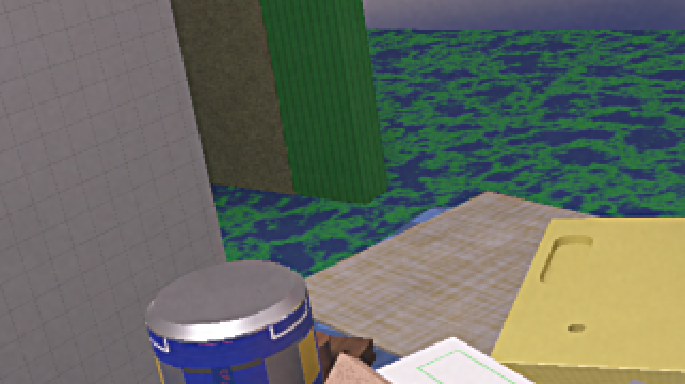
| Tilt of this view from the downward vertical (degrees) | 70 |
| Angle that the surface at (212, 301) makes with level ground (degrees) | 0 |
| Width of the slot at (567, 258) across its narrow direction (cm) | 2 |
